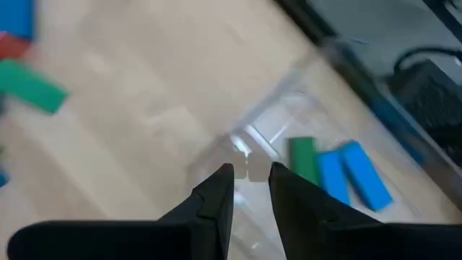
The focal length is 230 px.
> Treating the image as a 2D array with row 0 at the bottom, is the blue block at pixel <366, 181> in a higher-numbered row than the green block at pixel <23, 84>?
No
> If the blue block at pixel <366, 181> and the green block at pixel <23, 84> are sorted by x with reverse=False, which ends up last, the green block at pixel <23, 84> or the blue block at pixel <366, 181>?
The blue block
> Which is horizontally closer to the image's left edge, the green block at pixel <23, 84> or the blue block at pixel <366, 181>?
The green block
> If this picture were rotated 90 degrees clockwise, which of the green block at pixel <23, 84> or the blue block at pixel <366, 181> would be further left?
The blue block
